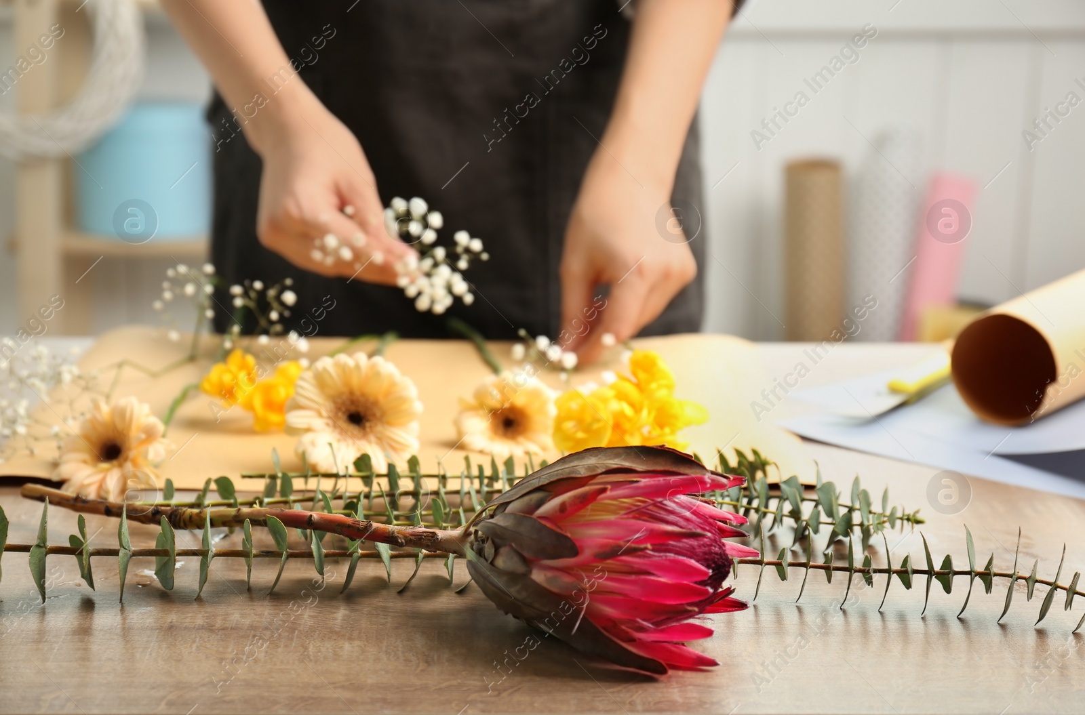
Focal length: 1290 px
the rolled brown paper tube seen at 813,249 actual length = 0.9 ft
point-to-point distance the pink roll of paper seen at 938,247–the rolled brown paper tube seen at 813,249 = 0.6 ft
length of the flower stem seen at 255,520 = 0.8 ft
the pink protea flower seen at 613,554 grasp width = 0.3 ft
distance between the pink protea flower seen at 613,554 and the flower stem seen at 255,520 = 0.6 ft
